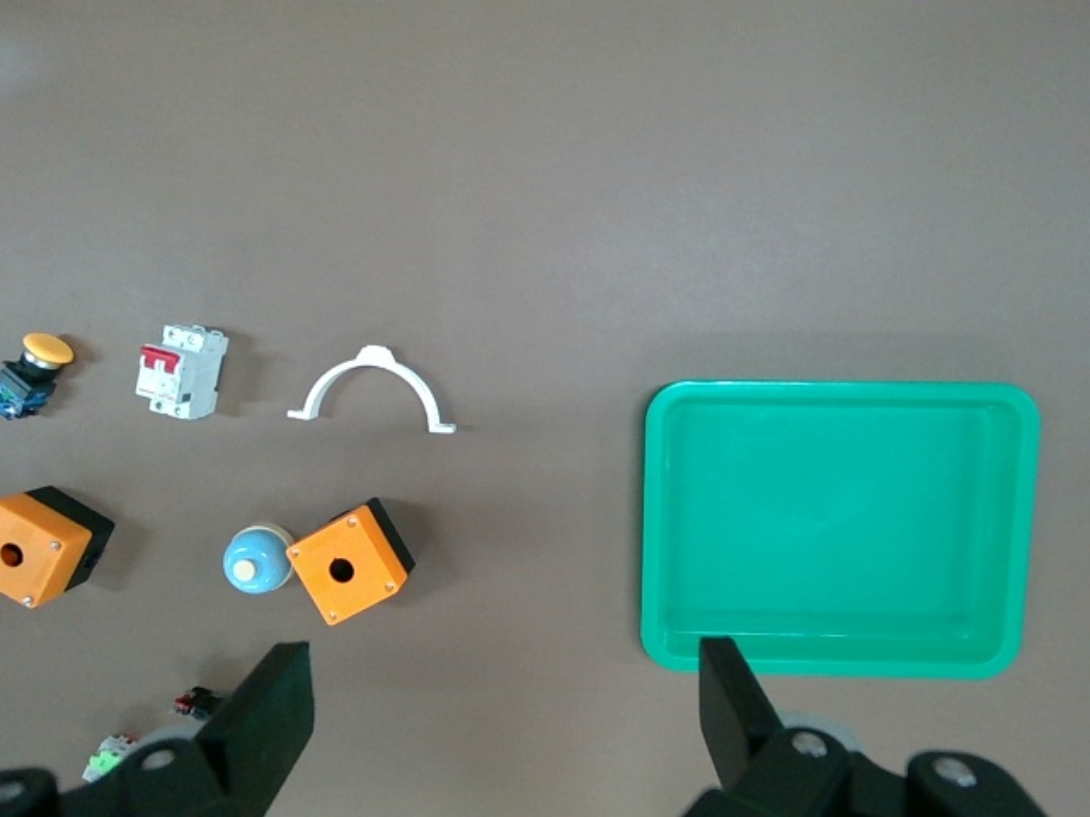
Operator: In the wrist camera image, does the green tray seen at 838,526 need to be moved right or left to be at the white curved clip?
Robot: left
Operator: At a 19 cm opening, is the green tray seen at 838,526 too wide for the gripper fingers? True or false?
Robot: true
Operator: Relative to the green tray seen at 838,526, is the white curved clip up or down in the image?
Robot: up
